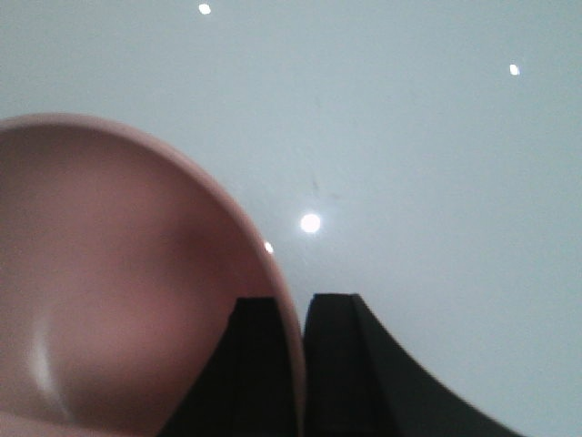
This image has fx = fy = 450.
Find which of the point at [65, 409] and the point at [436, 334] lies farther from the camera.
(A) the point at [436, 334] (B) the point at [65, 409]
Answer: A
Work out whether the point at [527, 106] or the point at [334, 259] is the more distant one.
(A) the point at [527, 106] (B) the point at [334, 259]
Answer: A
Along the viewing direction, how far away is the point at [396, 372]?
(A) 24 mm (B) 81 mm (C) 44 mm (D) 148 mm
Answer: B
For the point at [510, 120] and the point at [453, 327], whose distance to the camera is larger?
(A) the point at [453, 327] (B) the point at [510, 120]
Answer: B
